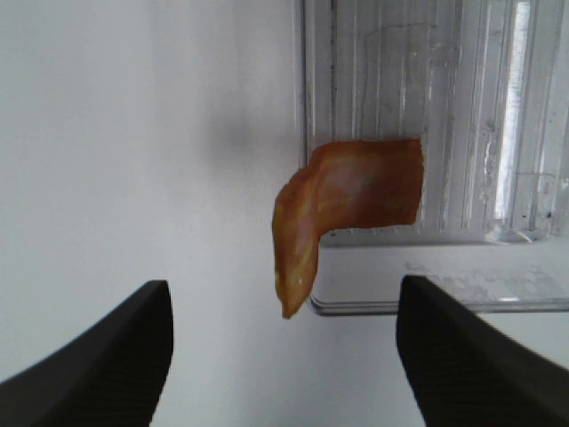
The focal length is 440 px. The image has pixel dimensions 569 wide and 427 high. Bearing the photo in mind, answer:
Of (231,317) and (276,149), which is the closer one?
(276,149)

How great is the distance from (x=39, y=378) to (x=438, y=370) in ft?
0.254

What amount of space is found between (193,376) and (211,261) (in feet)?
0.228

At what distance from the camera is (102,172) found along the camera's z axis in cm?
21.5

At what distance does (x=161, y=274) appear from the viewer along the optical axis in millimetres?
229

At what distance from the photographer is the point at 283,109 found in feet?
0.682

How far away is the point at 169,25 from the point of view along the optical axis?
0.198 metres

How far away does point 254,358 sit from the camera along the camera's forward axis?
243mm

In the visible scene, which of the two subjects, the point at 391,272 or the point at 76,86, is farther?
the point at 391,272

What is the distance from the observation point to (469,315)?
0.095 metres

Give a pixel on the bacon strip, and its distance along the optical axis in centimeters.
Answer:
(356, 190), 21.1 centimeters

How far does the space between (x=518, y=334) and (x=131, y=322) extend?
0.733 ft

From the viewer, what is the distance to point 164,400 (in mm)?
249

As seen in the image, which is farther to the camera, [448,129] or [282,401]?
[282,401]

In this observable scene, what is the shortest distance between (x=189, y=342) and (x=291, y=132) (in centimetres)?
12.6

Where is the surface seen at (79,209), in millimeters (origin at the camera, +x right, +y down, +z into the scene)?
(-101, 8, 219)

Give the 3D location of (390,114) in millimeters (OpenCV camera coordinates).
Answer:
(51, -38, 209)

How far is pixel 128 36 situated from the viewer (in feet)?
0.653
